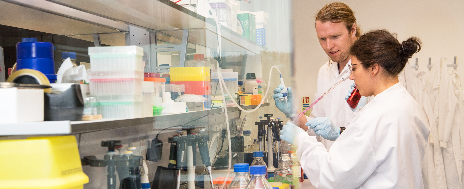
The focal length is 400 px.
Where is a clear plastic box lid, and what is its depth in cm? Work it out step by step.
Position in the image: (116, 50)
Edge pixels: (88, 50), (143, 50)
Apparent size = 143 - 88 = 55 px
Real size ≈ 12.9 cm
Depth = focal length * real size / apparent size = 400 * 12.9 / 55 = 93.8 cm
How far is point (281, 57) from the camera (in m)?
1.343
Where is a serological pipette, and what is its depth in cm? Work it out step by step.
Position in the image: (324, 95)
Edge pixels: (293, 120), (349, 72)
Apparent size = sqrt((349 - 293)^2 + (120 - 72)^2) = 74 px
Real size ≈ 31.7 cm
Depth = focal length * real size / apparent size = 400 * 31.7 / 74 = 171.4 cm
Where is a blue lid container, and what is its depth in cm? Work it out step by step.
Position in the image: (36, 57)
Edge pixels: (18, 42), (56, 76)
Apparent size = sqrt((56 - 18)^2 + (76 - 42)^2) = 51 px
Real size ≈ 12.1 cm
Depth = focal length * real size / apparent size = 400 * 12.1 / 51 = 94.9 cm
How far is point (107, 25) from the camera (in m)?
1.289
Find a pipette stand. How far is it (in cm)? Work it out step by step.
Position in the image: (268, 139)
Edge pixels: (264, 114), (270, 171)
Apparent size = sqrt((270 - 264)^2 + (171 - 114)^2) = 57 px
Real size ≈ 26.2 cm
Depth = focal length * real size / apparent size = 400 * 26.2 / 57 = 183.9 cm
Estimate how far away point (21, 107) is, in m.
0.794
